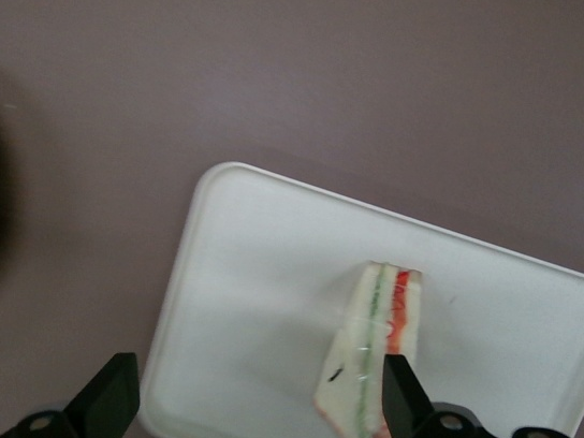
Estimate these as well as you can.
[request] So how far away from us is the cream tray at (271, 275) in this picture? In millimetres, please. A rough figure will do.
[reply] The depth is 368 mm.
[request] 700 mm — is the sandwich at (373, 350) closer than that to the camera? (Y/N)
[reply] Y
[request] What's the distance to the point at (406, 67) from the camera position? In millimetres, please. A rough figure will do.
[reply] Somewhere near 345 mm.
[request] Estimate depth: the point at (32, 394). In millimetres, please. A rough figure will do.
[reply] 397 mm from the camera.
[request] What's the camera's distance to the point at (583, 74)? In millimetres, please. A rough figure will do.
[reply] 336 mm.
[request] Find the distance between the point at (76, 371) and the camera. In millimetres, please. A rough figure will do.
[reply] It's 392 mm away.
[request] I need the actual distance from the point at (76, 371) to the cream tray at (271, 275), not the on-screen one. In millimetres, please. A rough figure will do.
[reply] Estimated: 210 mm.
